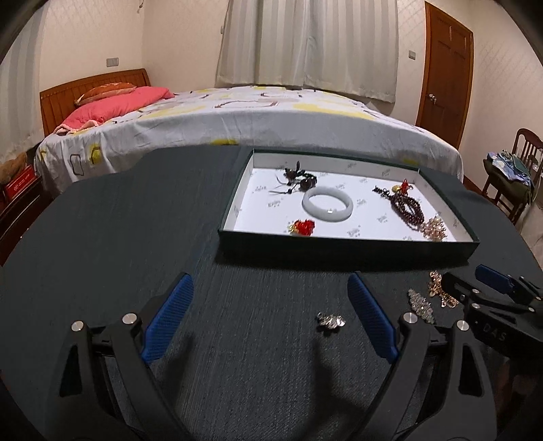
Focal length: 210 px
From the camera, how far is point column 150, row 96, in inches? ~42.8 in
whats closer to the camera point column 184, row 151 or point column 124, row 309 Point column 124, row 309
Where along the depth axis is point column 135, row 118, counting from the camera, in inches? ~23.4 in
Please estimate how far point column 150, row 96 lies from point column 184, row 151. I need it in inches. ~42.7 in
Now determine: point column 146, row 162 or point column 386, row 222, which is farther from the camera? Point column 146, row 162
